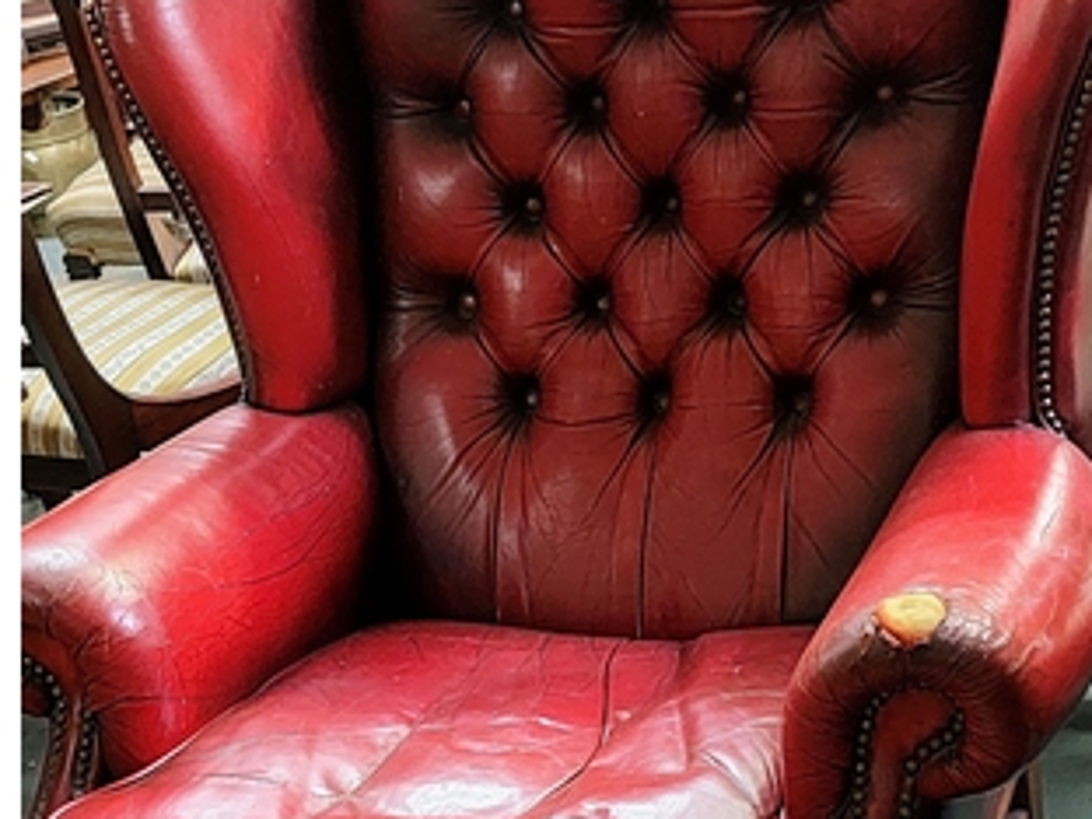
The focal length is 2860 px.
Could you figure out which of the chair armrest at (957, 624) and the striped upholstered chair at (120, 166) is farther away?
That would be the striped upholstered chair.
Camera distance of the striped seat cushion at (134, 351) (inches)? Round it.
About 119 in.
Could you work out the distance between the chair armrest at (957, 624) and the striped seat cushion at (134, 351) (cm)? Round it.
134 cm
